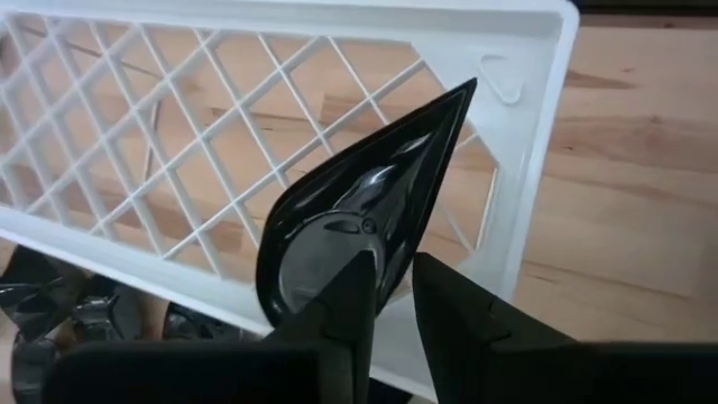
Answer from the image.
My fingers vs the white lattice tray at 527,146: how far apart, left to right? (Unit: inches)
1.9 inches to the right
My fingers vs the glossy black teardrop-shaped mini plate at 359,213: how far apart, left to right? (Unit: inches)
0.4 inches to the left
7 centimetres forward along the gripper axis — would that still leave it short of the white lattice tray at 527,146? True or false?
false
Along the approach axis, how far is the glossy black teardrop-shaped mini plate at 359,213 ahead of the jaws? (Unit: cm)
1.3 centimetres
